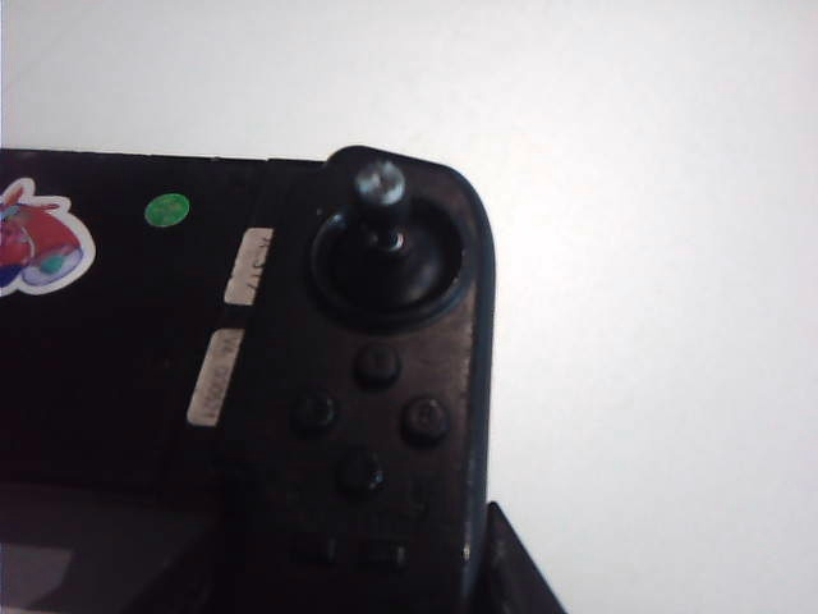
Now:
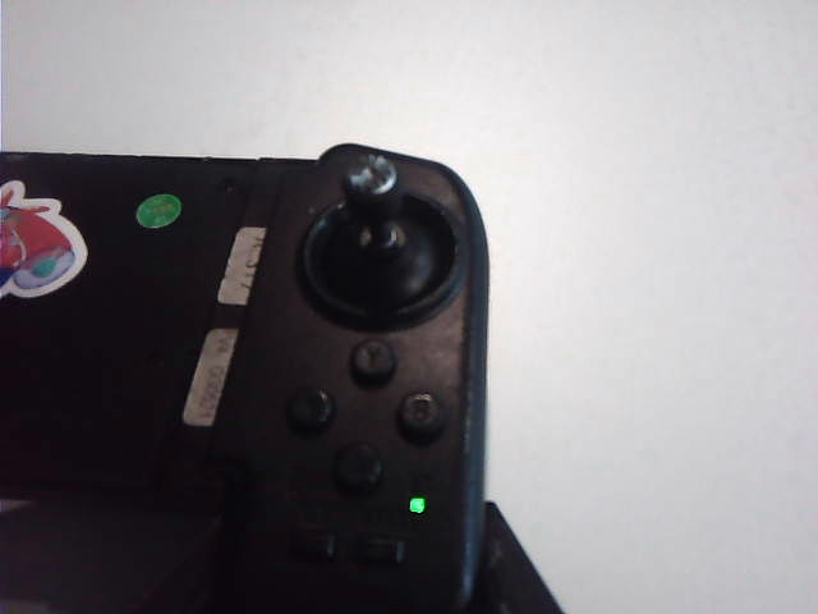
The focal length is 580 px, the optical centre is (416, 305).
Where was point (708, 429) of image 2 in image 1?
out of view
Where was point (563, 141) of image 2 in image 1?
[733, 223]
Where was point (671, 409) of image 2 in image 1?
[794, 594]
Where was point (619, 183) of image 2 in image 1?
[792, 292]
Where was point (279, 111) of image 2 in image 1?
[415, 118]
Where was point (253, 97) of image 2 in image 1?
[392, 96]
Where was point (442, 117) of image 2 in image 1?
[595, 162]
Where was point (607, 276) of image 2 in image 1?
[753, 406]
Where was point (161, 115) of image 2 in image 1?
[293, 96]
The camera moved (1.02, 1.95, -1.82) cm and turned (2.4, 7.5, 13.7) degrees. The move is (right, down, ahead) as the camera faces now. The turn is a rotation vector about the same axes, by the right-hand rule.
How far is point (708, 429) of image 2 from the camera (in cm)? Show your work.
Match in image 1: out of view, so can't triangulate
Depth ~ 13.6 cm
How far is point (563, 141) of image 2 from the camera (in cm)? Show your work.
Match in image 1: (733, 223)
Lens distortion: small
Without the rotation = (733, 223) rotated by (-2.4, -7.5, -13.7) degrees = (616, 192)
Parallax in x = 616 - 563 = 53 px
Pixels from centre = 616 - 416 = 200 px
Depth = (focal length * move right - pixels from centre * move ahead) / parallax = (580 * 1.02 - 200 * (-1.82)) / 53 = (591.6 - (-364)) / 53 = 955.6 / 53 = 18.0 cm
